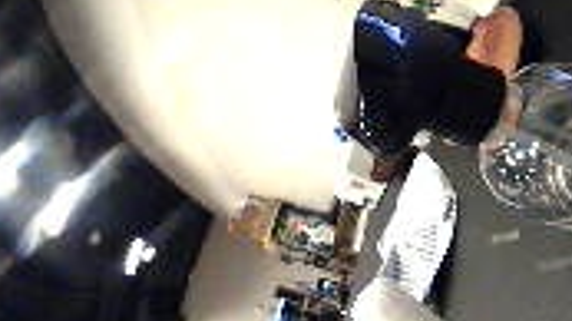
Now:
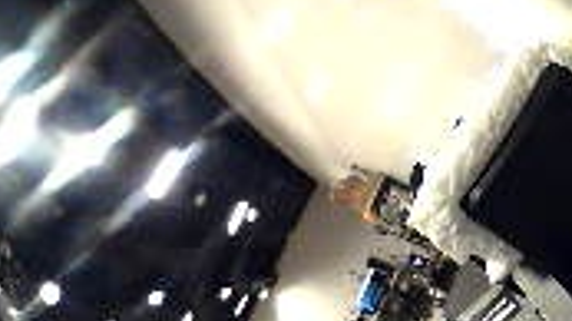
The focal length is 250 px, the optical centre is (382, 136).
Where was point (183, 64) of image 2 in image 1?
[82, 91]
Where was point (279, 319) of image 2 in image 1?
out of view
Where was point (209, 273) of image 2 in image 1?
[115, 319]
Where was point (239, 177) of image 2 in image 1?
[134, 210]
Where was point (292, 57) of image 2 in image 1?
[188, 85]
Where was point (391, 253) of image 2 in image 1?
[298, 279]
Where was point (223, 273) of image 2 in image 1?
[129, 320]
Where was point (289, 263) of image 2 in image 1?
[194, 302]
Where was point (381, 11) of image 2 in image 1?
[273, 48]
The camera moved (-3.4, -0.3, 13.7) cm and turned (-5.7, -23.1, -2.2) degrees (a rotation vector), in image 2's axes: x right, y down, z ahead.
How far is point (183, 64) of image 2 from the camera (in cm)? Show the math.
Match in image 1: (82, 91)
Lens distortion: too large to triangulate
Estimated depth ≈ 272.6 cm
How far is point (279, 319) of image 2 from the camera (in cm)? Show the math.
Match in image 1: out of view, so can't triangulate
Estimated depth ≈ 485.2 cm
